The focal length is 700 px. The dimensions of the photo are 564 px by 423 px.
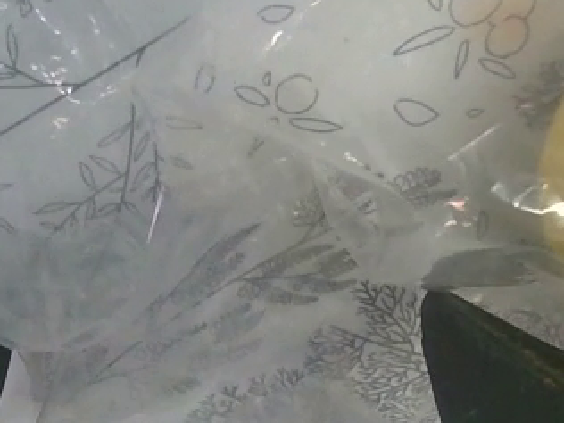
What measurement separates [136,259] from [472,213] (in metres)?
0.071

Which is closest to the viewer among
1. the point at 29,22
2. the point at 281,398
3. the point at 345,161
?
the point at 29,22

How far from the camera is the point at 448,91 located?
0.140m

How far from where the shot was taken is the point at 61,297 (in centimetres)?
14.8

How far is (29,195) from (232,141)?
0.042 meters

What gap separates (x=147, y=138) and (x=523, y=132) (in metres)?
0.074

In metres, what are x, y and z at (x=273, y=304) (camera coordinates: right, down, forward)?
(-0.002, 0.021, 0.156)

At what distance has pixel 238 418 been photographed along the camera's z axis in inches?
6.69

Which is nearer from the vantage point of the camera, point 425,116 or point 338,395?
point 425,116

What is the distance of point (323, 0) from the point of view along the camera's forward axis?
12.8cm

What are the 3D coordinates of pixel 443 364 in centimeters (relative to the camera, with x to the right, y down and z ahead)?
(3.1, 3.0, 13.8)

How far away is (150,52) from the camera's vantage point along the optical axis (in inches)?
5.03

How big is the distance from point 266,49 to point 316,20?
10mm

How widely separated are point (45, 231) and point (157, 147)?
1.17 inches

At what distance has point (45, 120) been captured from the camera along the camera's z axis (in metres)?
0.130

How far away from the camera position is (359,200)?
0.148m

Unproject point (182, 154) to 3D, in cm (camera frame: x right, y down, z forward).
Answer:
(-2.0, -1.1, 13.8)

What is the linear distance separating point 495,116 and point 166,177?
67 millimetres

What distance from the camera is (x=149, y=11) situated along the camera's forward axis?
4.90 inches

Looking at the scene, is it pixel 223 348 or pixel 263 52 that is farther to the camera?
pixel 223 348

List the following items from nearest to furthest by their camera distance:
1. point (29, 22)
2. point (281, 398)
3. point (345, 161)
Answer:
point (29, 22) → point (345, 161) → point (281, 398)

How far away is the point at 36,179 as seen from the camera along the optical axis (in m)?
0.135

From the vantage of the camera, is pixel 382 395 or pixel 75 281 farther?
pixel 382 395
